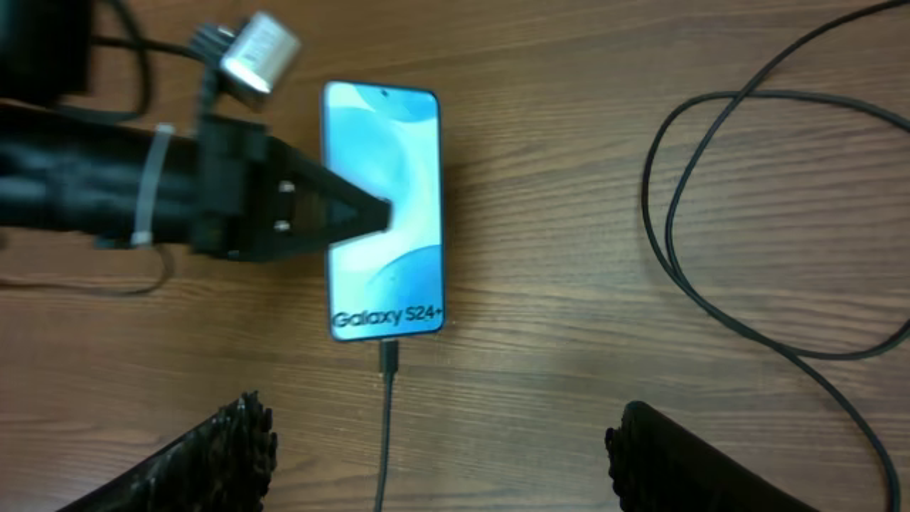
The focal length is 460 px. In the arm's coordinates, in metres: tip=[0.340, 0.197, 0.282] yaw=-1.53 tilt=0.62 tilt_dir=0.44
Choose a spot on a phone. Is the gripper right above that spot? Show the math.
Phone: at (380, 118)
Going straight down, the gripper lands at: (549, 345)
Offset right in the image ≈ -0.089 m
Offset up in the image ≈ 0.142 m
Image right, in the arm's axes = (cos(yaw), sin(yaw)) = (cos(-1.53), sin(-1.53)) = (0.041, -0.999)
Image up, in the arm's axes = (-sin(yaw), cos(yaw)) = (0.999, 0.041)
Move = offset right × image right + offset up × image up = -0.089 × (0.041, -0.999) + 0.142 × (0.999, 0.041) = (0.138, 0.095) m
Goal = tip + move = (0.340, 0.197) + (0.138, 0.095) = (0.478, 0.292) m
Length of the move = √(0.138² + 0.095²) = 0.168 m
Lined up (within 0.02 m)? 0.168 ≥ 0.02, so no
